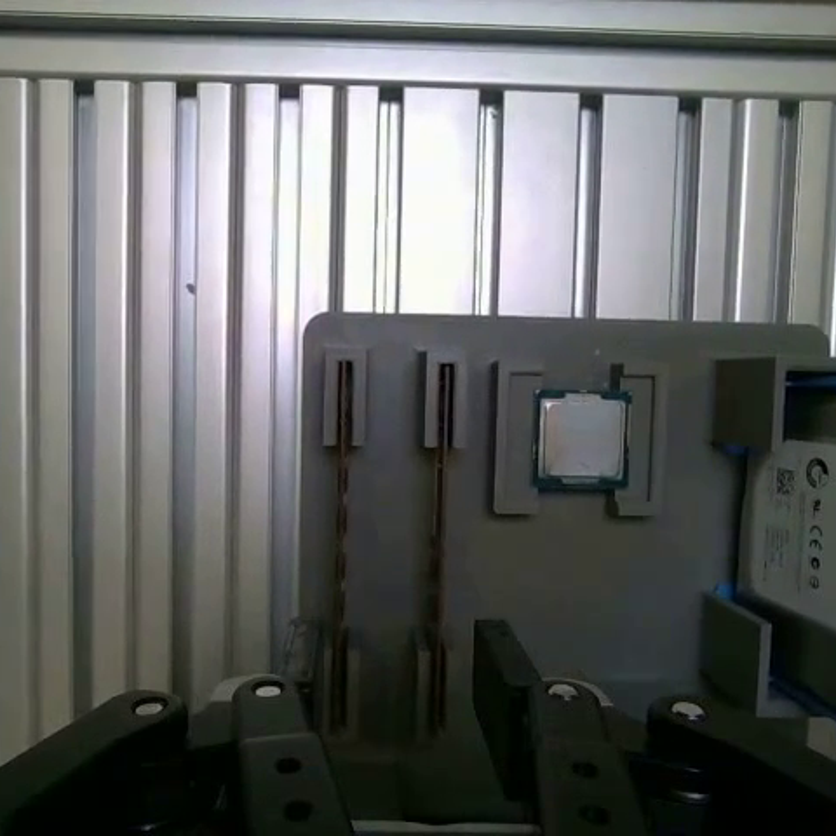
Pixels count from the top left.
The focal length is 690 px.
Toward the square silver processor chip in the image: is the grey parts tray seen at x=600, y=579 moved up or down?
Up
Suppose the fingers open to 5 cm. Is the square silver processor chip too wide to slip between them?
No
what sideways direction should the square silver processor chip move in to be centred in the image horizontally?
Left
